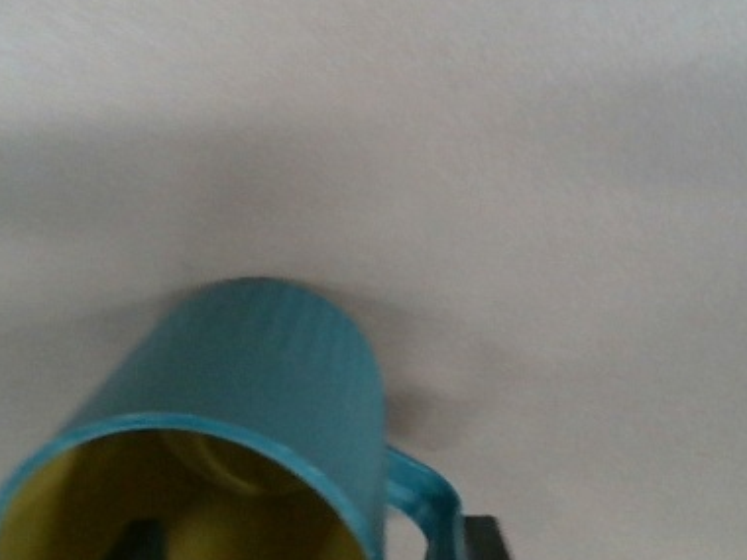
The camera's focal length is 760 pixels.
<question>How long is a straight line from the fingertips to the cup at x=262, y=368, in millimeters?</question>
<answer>Roughly 41 millimeters</answer>
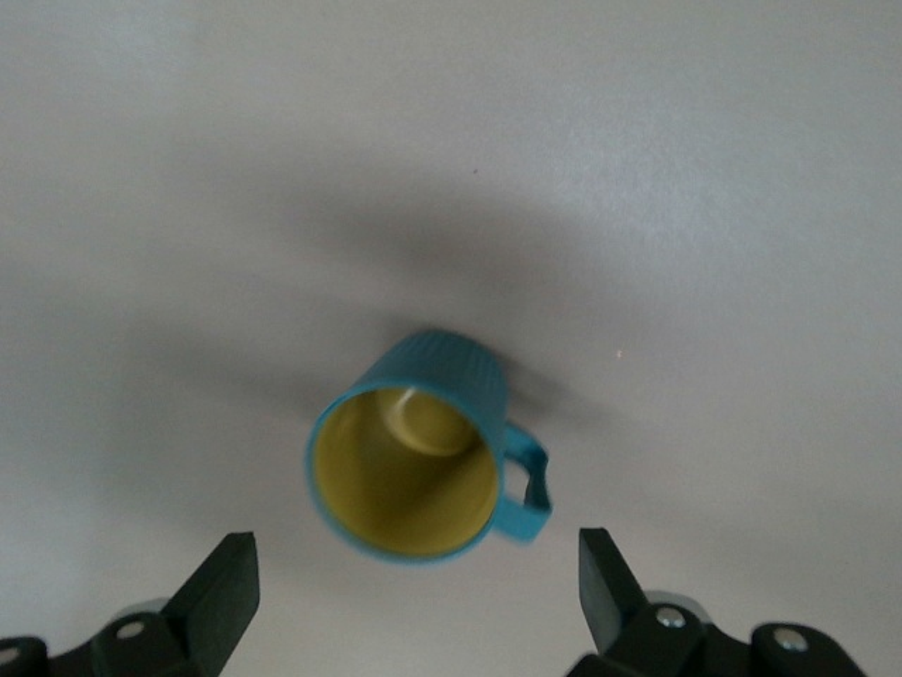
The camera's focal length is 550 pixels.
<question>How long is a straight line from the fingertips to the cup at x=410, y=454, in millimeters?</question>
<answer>Roughly 135 millimeters</answer>
